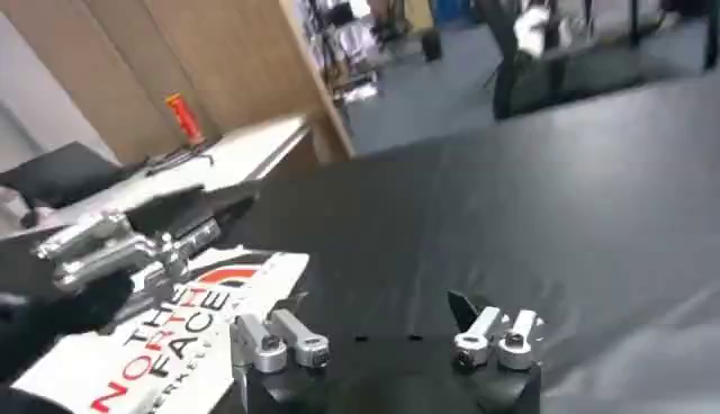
[INFO] farther from camera (the shirt at (168,336) vs point (36,120)): Point (36,120).
[INFO] farther from camera (point (217,288) vs point (48,187)): Point (48,187).
[INFO] farther from camera (point (565,143) vs point (529,245)): Point (565,143).
[INFO] farther from camera (point (237,146) vs point (680,224)): Point (237,146).
[INFO] estimated 3D distance, the shirt at (168,336) to point (217,288): 8.6cm.
[INFO] point (680,224)–point (529,245) distance: 11.5cm.
